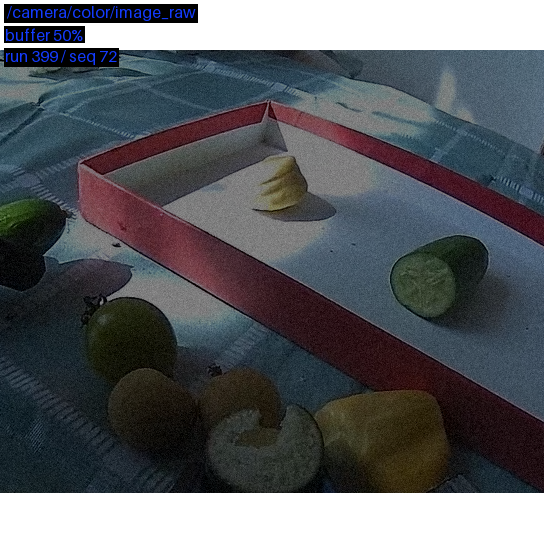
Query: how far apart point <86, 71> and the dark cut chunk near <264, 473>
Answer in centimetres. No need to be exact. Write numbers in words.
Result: Fifty-two centimetres.
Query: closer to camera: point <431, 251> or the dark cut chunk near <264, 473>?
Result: The dark cut chunk near <264, 473>.
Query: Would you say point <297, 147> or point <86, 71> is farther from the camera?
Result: Point <86, 71>.
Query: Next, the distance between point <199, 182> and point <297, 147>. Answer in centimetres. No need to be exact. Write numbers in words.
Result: Ten centimetres.
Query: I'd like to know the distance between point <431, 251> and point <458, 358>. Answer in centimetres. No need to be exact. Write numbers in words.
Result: Five centimetres.
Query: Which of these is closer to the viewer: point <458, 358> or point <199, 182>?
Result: Point <458, 358>.
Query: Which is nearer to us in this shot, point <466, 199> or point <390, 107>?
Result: Point <466, 199>.
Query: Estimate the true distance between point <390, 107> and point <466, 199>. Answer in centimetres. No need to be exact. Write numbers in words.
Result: Twenty-seven centimetres.
